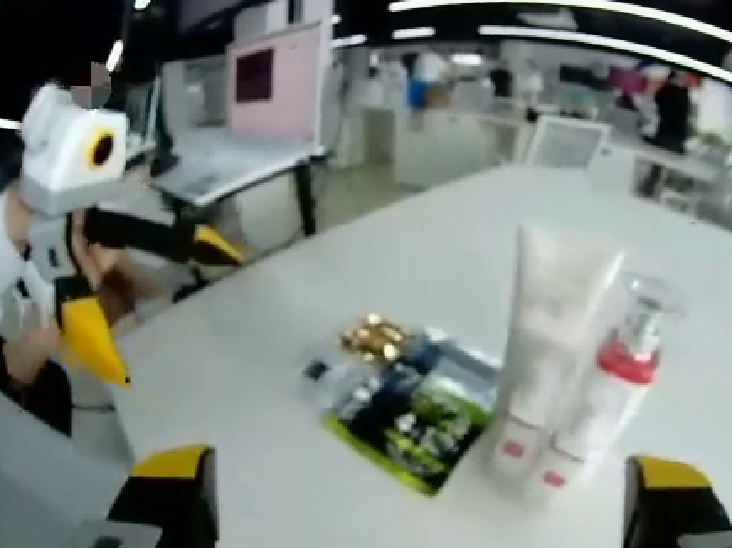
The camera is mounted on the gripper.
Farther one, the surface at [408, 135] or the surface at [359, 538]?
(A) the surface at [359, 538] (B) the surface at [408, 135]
B
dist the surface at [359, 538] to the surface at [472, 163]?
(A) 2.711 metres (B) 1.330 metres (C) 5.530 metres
A
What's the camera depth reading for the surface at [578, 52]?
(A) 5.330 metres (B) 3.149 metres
B
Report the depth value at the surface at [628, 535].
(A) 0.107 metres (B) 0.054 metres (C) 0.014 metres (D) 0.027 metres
B
